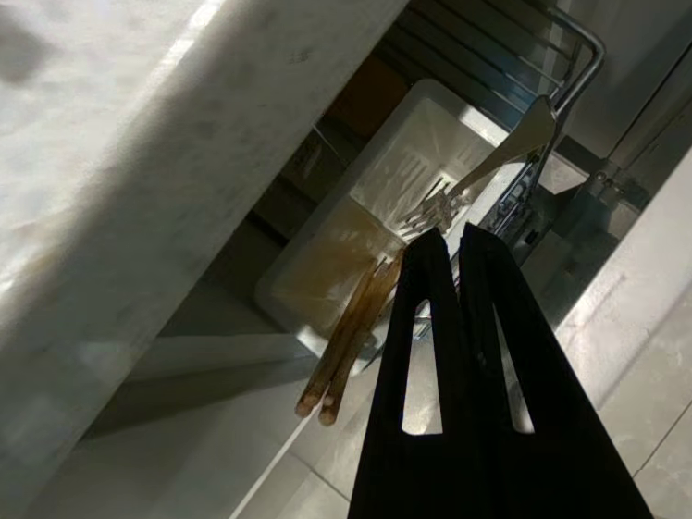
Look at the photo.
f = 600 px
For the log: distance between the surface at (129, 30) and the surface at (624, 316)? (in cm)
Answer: 12 centimeters.
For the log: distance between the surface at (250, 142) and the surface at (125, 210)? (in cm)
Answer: 3 centimeters.
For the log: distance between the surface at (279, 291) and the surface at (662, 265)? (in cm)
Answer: 27 centimeters.
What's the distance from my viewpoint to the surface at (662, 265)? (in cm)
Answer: 15 centimeters.
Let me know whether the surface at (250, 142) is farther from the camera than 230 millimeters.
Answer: No.
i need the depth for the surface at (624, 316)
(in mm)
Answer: 145 millimeters.
